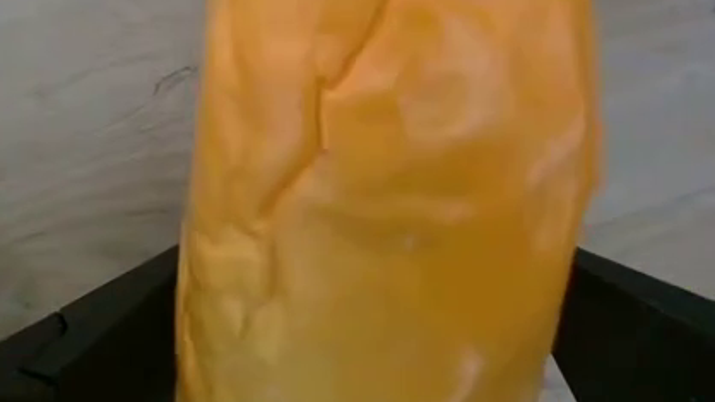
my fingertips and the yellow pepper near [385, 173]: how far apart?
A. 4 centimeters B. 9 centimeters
A
